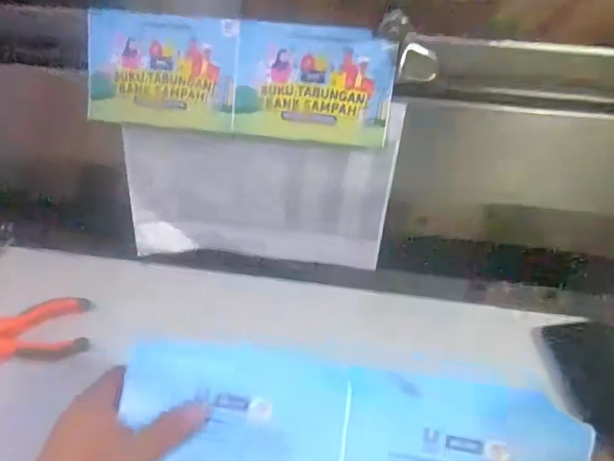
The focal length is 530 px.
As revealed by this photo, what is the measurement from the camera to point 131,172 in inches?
22.54

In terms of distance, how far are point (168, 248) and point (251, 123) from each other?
18.8 cm

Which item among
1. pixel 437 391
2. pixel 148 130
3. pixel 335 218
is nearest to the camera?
pixel 437 391

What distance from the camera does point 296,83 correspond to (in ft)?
1.711

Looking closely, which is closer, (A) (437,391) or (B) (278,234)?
(A) (437,391)

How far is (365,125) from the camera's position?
53.4 centimetres

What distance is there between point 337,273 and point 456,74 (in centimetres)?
55.6

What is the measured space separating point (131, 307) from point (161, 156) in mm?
166

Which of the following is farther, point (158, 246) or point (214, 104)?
point (158, 246)

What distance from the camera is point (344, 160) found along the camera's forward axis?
22.15 inches

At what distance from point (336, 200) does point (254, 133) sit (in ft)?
0.397

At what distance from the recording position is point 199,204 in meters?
0.600

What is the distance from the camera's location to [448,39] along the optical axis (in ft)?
3.269

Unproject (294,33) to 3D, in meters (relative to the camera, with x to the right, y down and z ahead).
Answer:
(-0.014, -0.189, 0.507)

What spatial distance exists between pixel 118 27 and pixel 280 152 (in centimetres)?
20.6

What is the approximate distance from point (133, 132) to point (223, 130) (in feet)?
0.323

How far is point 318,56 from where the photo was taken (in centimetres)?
50.9

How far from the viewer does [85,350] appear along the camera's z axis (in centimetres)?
48.3

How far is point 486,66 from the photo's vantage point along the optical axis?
984 millimetres

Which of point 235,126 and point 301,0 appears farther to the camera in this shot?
point 301,0

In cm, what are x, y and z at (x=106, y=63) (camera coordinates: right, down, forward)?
(-20.6, -17.1, 51.8)

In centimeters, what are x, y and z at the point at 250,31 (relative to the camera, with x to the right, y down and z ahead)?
(-5.7, -19.3, 50.6)

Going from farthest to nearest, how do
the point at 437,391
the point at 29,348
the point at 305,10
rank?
the point at 305,10
the point at 29,348
the point at 437,391
